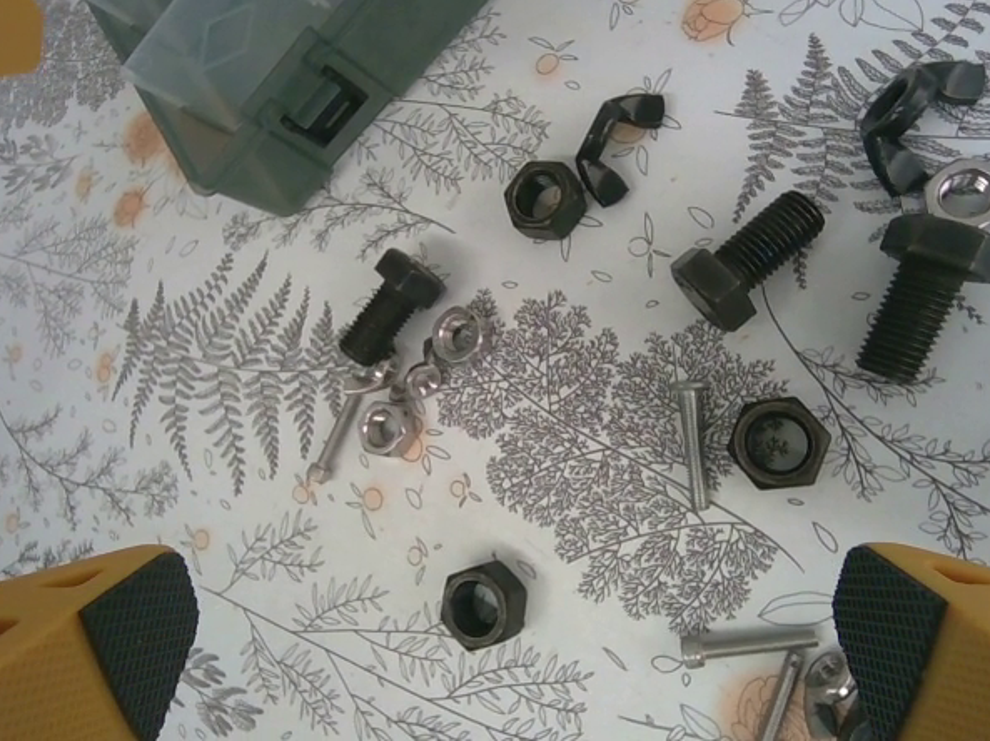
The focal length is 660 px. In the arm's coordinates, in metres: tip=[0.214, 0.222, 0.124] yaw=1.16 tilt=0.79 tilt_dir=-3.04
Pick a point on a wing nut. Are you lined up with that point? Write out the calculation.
Wing nut: pixel (620, 120)
Where the gripper would land, going straight down: (687, 527)
Gap right in the picture ≈ -0.012 m
Gap up in the picture ≈ 0.127 m
Picture right, in the arm's axes = (cos(yaw), sin(yaw)) = (cos(1.16), sin(1.16)) = (0.399, 0.917)
Picture up, in the arm's axes = (-sin(yaw), cos(yaw)) = (-0.917, 0.399)
Move = gap right × picture right + gap up × picture up = -0.012 × (0.399, 0.917) + 0.127 × (-0.917, 0.399) = (-0.121, 0.040) m
New position = tip + move = (0.214, 0.222) + (-0.121, 0.040) = (0.093, 0.262) m
Distance to move = √((-0.121)² + 0.040²) = 0.127 m
Lined up (within 0.02 m)? 0.127 ≥ 0.02, so no
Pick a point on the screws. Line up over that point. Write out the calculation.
Screws: pixel (737, 266)
Where the gripper would land, going straight down: (687, 527)
Gap right in the picture ≈ 0.022 m
Gap up in the picture ≈ 0.071 m
Picture right, in the arm's axes = (cos(yaw), sin(yaw)) = (cos(1.16), sin(1.16)) = (0.399, 0.917)
Picture up, in the arm's axes = (-sin(yaw), cos(yaw)) = (-0.917, 0.399)
Move = gap right × picture right + gap up × picture up = 0.022 × (0.399, 0.917) + 0.071 × (-0.917, 0.399) = (-0.056, 0.049) m
New position = tip + move = (0.214, 0.222) + (-0.056, 0.049) = (0.158, 0.271) m
Distance to move = √((-0.056)² + 0.049²) = 0.074 m
Already lined up (within 0.02 m)? 0.074 ≥ 0.02, so no
